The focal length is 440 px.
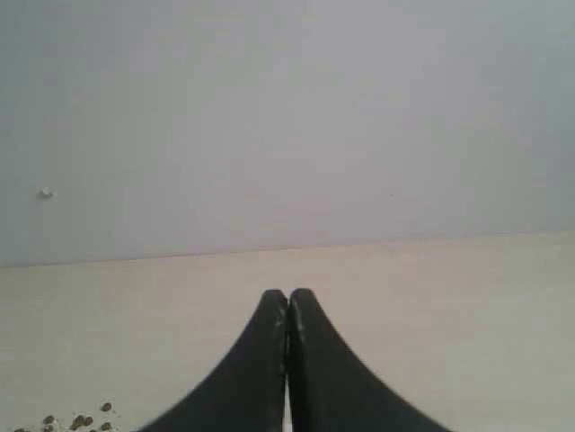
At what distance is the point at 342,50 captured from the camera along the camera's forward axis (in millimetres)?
605

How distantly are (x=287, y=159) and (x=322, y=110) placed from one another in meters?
0.09

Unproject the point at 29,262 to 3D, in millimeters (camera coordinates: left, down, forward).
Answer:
(430, 107, 748)

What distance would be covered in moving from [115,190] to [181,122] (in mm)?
156

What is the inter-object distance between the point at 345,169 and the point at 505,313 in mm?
283

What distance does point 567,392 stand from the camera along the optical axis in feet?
1.29

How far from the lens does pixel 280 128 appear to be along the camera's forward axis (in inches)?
25.50

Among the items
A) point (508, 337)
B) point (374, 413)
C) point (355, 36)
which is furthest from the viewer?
point (355, 36)

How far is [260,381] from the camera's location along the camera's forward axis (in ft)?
0.25

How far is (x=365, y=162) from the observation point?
2.159 feet

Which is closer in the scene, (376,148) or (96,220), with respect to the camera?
(376,148)

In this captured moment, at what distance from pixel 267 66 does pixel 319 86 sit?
0.08 m

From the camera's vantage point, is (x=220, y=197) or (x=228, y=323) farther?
(x=220, y=197)

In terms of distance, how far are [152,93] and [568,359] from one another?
595mm

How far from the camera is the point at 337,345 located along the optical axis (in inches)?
3.48

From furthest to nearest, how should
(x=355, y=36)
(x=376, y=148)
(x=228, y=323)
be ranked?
(x=376, y=148) > (x=355, y=36) > (x=228, y=323)

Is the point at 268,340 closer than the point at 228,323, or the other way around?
the point at 268,340

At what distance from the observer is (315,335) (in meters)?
0.09

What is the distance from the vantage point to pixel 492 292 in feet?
1.80

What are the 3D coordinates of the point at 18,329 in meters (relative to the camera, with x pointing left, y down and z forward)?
(0.337, 0.165, 0.562)

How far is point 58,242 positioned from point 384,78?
573 millimetres

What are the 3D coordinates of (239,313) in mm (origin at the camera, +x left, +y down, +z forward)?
(58, 144, 554)

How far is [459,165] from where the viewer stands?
0.65 m
